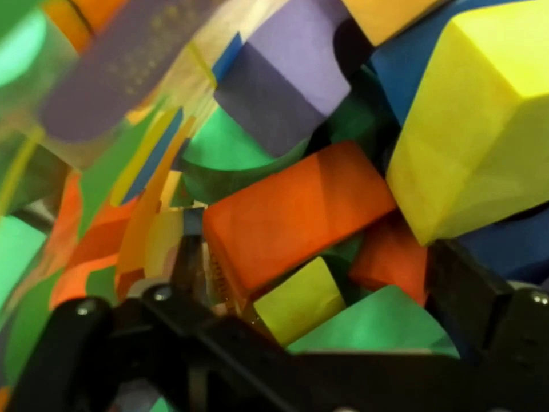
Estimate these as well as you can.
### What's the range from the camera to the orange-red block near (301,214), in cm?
roughly 16.5 centimetres

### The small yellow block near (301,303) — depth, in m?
roughly 0.160 metres

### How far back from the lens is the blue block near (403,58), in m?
roughly 0.153 metres

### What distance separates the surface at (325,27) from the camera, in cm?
roughly 15.2 centimetres

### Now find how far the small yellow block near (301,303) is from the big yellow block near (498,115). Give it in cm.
roughly 9.1 centimetres

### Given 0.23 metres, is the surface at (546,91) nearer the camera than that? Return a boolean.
true

